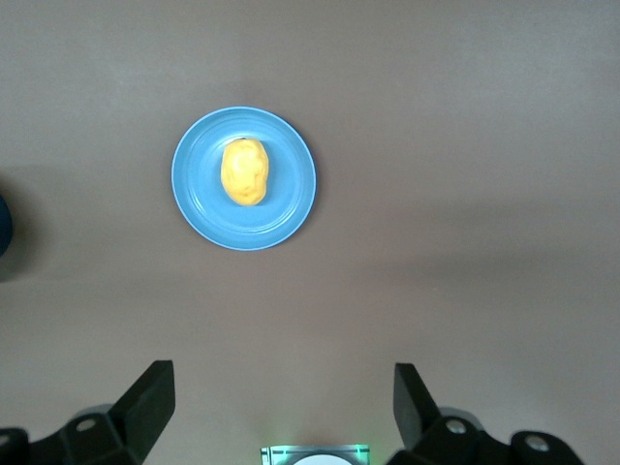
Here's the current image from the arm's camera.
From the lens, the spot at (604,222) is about 55.0 cm away.
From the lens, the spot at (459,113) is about 51.4 cm away.
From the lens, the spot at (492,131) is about 52.0 cm away.
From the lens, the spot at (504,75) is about 50.1 cm away.
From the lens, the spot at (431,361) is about 61.0 cm away.
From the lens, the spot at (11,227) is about 55.0 cm away.
